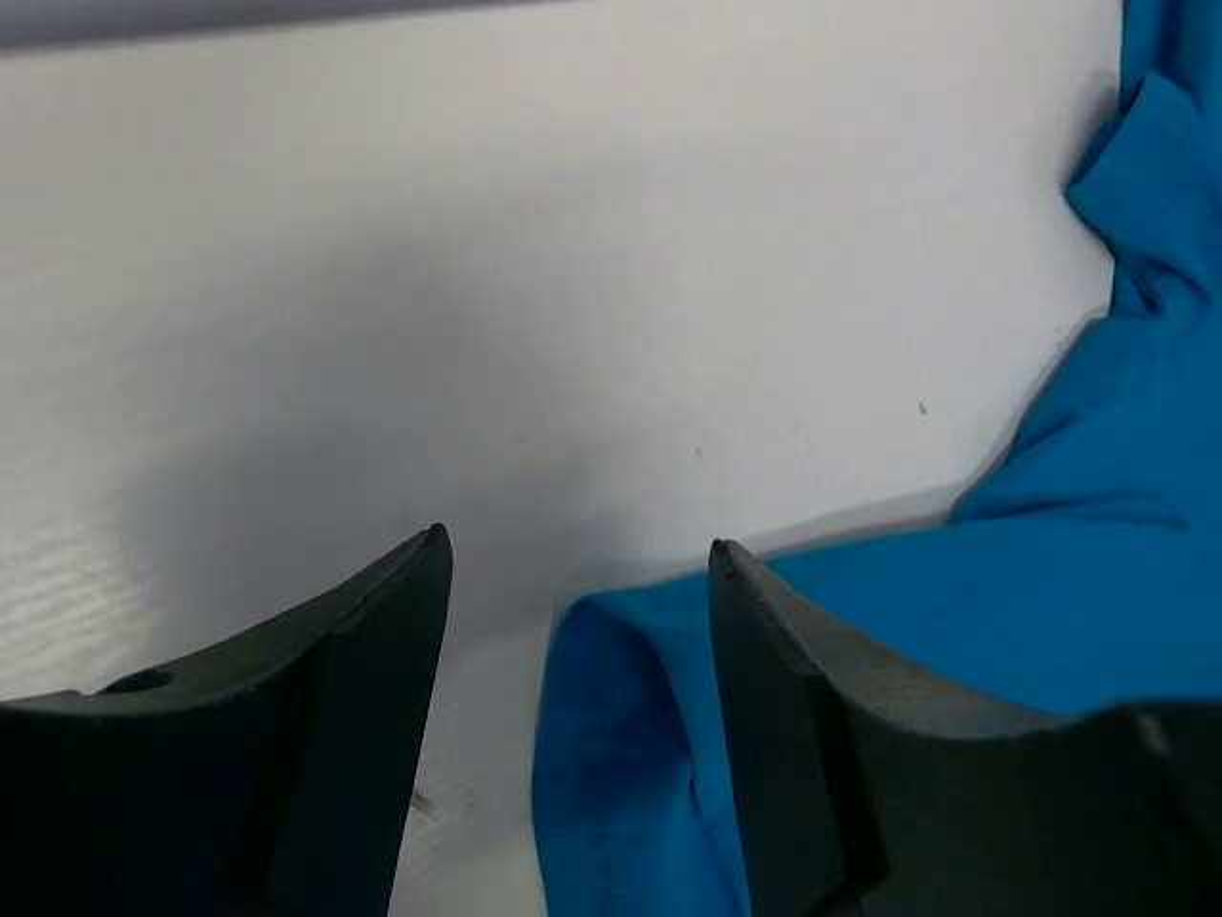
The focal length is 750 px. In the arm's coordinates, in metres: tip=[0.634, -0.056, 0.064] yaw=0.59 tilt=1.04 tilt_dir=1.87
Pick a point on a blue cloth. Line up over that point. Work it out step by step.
Blue cloth: at (1066, 591)
Where the gripper would land: (508, 547)
Gap right in the picture ≈ 0.200 m
Gap up in the picture ≈ -0.015 m
Picture right, in the arm's axes = (cos(yaw), sin(yaw)) = (cos(0.59), sin(0.59)) = (0.831, 0.556)
Picture up, in the arm's axes = (-sin(yaw), cos(yaw)) = (-0.556, 0.831)
Move = gap right * picture right + gap up * picture up = 0.200 * (0.831, 0.556) + (-0.015) * (-0.556, 0.831) = (0.175, 0.099) m
Goal = tip + move = (0.634, -0.056) + (0.175, 0.099) = (0.809, 0.043) m
Length of the move = sqrt(0.175^2 + 0.099^2) = 0.201 m
Lined up before the move (within 0.02 m)? 0.201 >= 0.02, so no
